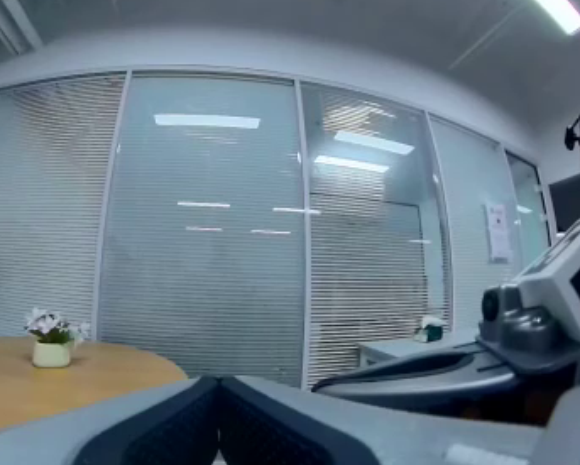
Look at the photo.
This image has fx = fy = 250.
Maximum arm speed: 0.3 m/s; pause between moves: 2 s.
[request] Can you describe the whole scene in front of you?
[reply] I'm in an indoor room with a row of tall glass panels, some with horizontal blinds, and bright ceiling lights reflected in them. On the left is a round wooden table with a small potted plant, and on the right is some grey and white equipment. Dark gripper parts show at the bottom of my view.
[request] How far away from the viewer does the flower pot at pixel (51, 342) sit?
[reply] It's 0.52 m away.
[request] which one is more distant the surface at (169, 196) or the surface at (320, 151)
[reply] The more distant is the surface at (320, 151).
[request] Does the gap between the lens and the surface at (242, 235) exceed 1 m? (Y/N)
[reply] Y
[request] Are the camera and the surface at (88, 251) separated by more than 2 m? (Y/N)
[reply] N
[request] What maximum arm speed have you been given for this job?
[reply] My maximum arm speed is 0.3 m/s.
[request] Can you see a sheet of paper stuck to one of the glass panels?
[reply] Yes, on the right.
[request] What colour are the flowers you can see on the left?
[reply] White
